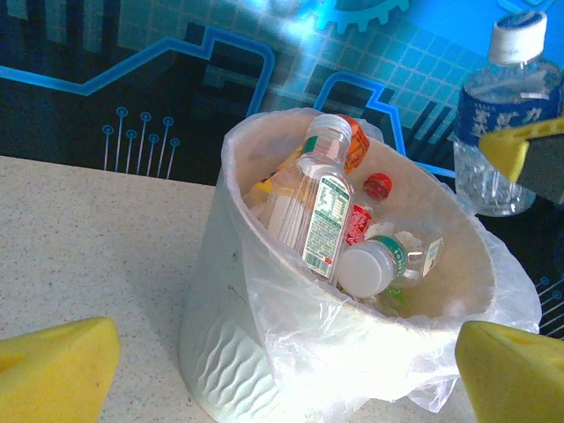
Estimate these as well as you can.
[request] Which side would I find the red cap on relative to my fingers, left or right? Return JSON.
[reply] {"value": "right"}
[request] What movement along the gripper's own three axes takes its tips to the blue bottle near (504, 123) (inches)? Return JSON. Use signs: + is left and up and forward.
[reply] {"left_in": -6.1, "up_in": 0.7, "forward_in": 7.2}
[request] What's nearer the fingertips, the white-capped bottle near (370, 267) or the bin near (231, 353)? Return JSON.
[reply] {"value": "white-capped bottle"}
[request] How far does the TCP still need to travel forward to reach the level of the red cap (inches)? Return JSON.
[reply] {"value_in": 12.0}
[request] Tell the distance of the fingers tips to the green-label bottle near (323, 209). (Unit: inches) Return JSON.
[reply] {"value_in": 6.4}
